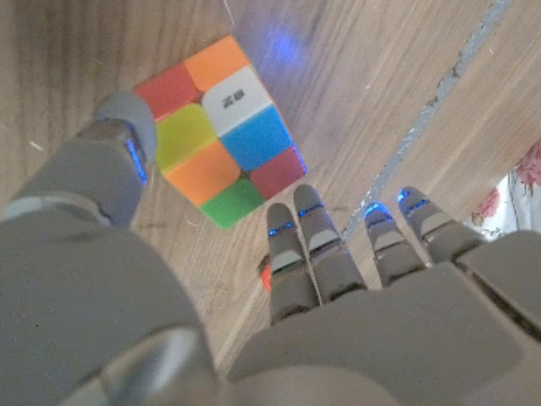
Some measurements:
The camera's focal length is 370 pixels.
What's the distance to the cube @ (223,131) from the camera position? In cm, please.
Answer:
Its depth is about 14.5 centimetres.
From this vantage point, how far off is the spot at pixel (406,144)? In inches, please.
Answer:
Roughly 11.6 inches.
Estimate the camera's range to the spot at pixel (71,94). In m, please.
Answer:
0.165 metres.
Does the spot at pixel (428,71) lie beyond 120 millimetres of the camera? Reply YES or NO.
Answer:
YES
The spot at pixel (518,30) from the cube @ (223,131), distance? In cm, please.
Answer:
About 25.0 centimetres, straight-line.
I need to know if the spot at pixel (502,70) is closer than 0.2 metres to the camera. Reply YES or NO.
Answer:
NO
